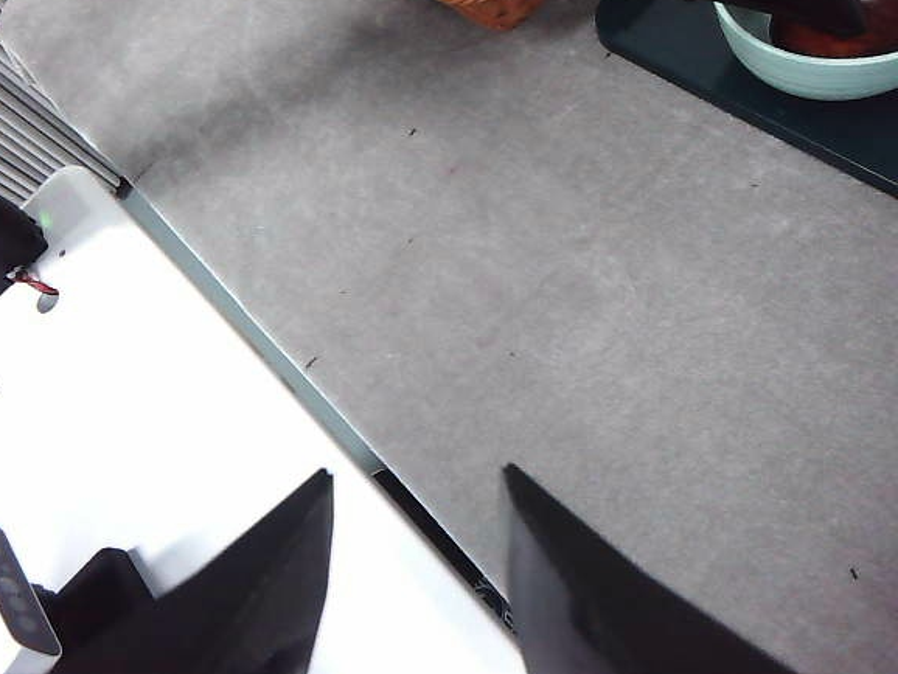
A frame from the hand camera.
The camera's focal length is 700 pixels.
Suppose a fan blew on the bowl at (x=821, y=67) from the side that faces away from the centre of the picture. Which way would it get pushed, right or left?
left
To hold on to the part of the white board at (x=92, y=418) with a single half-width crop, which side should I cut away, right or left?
right
